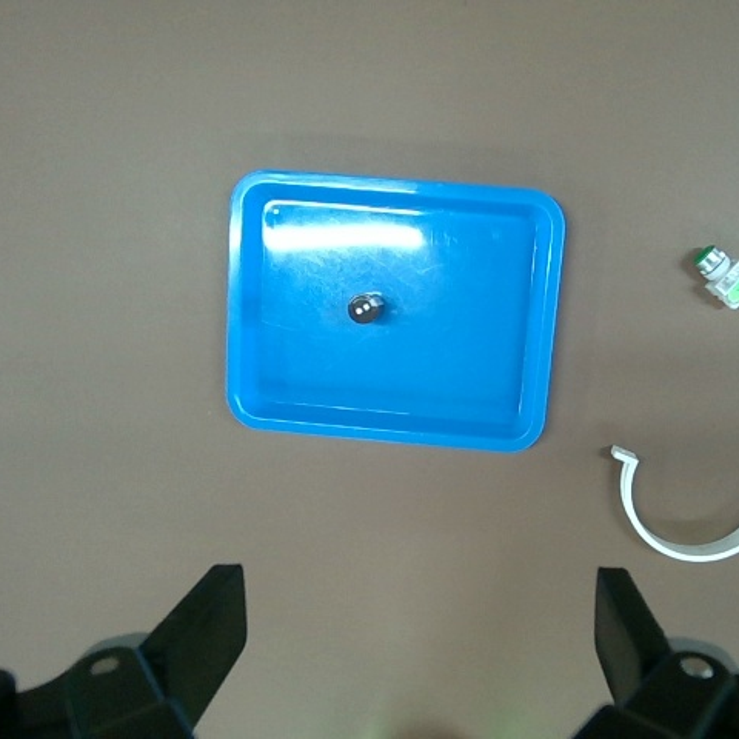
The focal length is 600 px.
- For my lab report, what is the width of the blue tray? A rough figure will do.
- 334mm
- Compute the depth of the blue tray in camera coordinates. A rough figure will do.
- 629mm
